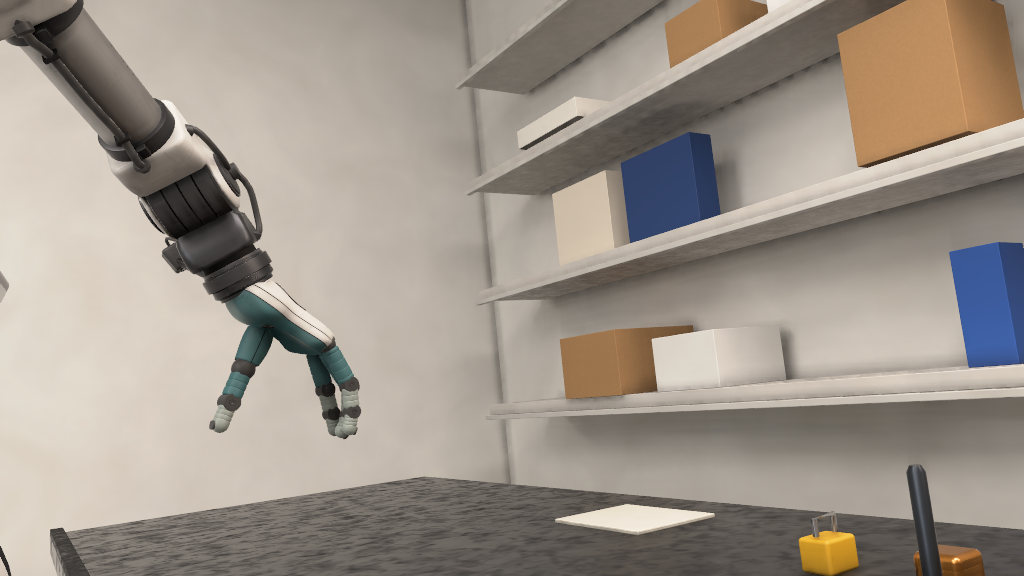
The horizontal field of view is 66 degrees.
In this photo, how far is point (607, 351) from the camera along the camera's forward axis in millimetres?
2189

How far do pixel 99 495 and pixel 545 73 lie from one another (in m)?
2.034

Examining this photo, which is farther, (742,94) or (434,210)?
(434,210)

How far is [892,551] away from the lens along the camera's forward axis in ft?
3.383

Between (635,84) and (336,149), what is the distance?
3.899ft

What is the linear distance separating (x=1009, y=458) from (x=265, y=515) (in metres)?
1.714

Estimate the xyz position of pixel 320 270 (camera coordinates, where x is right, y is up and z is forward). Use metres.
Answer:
(-0.709, 0.065, 2.928)

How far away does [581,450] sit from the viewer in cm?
280.5

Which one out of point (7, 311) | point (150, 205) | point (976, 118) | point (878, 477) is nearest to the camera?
point (150, 205)

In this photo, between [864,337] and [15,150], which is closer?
[864,337]

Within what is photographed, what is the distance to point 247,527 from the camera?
1844mm

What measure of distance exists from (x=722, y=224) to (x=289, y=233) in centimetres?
167.2

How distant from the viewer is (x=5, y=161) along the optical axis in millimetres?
2448

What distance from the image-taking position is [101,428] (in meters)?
2.469

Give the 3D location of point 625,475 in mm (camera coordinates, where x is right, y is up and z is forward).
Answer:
(374, -618, 2605)

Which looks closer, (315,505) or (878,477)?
(878,477)

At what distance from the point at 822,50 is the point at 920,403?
0.845 meters

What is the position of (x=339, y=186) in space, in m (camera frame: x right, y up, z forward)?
(-0.659, 0.388, 3.021)

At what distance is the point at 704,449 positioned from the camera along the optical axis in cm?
230.6

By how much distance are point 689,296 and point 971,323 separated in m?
0.946

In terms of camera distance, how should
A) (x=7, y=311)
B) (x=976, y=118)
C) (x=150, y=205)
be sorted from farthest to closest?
(x=7, y=311), (x=976, y=118), (x=150, y=205)

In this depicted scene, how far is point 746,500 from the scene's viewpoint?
217.6 cm

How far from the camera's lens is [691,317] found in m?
2.343
